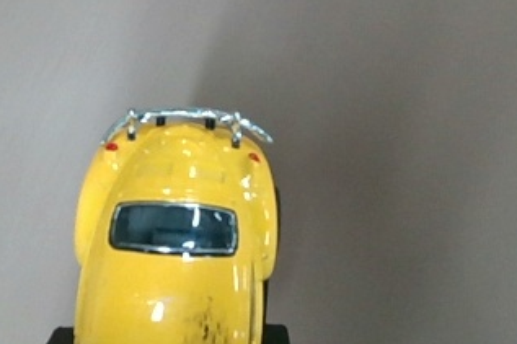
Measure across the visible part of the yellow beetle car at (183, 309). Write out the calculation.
Real size ~ 4.3 cm
Edges: (76, 303), (264, 315)
Apparent size = sqrt((264 - 76)**2 + (315 - 303)**2) = 188 px
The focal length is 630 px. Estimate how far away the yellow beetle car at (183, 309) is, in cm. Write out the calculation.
Distance = focal length * real size / apparent size = 630 * 4.3 / 188 = 14.4 cm
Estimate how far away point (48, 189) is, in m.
0.290
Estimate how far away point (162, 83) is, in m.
0.289
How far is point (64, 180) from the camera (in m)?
0.290
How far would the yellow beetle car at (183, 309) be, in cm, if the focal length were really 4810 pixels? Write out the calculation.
Distance = focal length * real size / apparent size = 4810 * 4.3 / 188 = 110.0 cm
